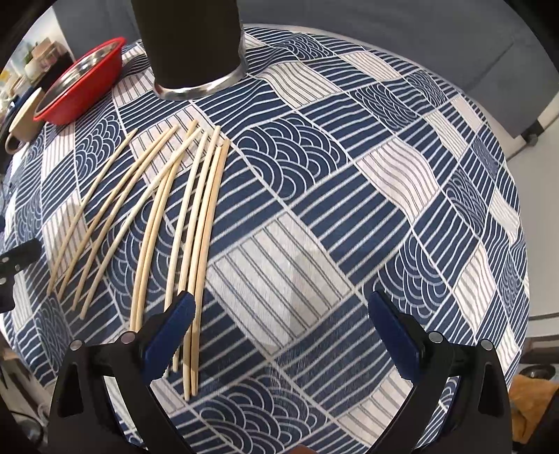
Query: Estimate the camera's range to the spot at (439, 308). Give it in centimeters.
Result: ~14.1 cm
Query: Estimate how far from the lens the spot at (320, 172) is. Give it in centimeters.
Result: ~16.3 cm
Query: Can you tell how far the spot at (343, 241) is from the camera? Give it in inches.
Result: ~5.9 in
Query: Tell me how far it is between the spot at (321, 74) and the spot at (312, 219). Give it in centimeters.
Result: ~18.9 cm
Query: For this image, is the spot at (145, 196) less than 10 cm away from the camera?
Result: no
